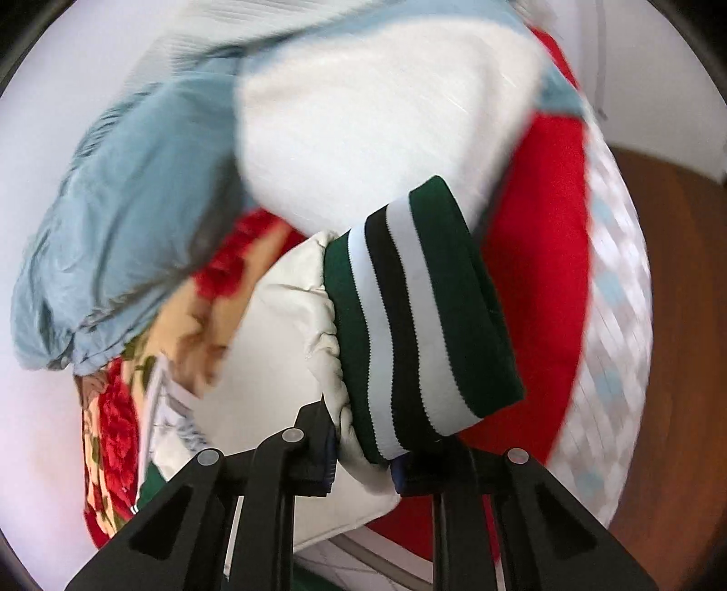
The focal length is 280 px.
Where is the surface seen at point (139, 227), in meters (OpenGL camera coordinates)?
(-0.354, 0.127, -0.309)

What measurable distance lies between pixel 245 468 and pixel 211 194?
1.378ft

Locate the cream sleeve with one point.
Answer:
[300,345]

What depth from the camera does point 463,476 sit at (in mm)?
57

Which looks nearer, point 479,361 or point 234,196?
point 479,361

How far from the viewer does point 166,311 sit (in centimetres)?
41.5

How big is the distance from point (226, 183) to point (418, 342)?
435 millimetres

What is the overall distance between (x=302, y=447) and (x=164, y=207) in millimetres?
417

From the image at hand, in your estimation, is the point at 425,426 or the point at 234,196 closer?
the point at 425,426

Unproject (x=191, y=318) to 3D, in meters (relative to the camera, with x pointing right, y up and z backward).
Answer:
(-0.275, -0.015, -0.371)

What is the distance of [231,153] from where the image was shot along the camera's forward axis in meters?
0.33

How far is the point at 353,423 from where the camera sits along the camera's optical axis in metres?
0.08

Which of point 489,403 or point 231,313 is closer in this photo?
point 489,403

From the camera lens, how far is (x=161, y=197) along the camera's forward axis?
30.0cm

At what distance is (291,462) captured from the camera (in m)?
0.07

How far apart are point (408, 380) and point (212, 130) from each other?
43.2 cm

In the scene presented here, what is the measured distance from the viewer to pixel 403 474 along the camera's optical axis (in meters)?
0.07

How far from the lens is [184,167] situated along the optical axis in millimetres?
296
